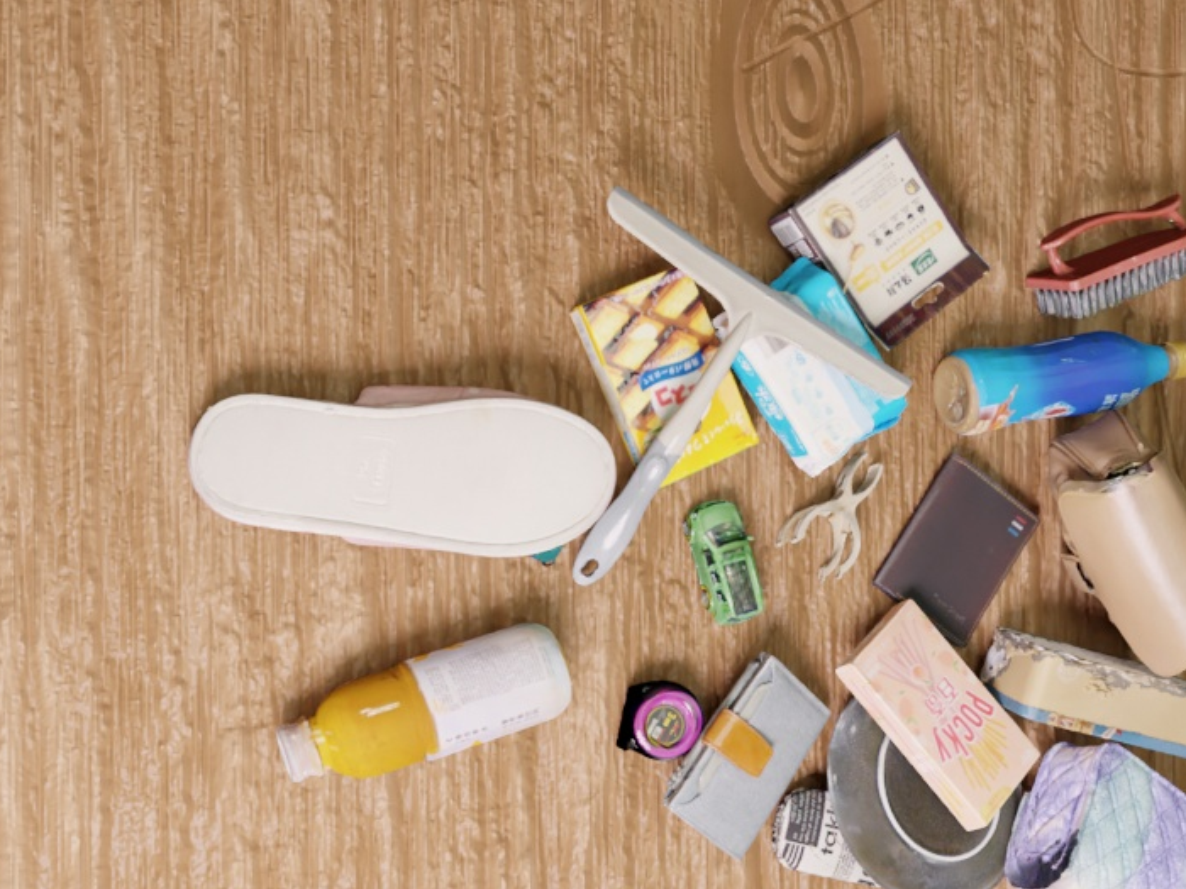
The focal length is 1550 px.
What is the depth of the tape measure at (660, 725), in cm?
109.7
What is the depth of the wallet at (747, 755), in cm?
110.4
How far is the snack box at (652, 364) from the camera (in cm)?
110.1
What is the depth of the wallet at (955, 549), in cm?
119.9
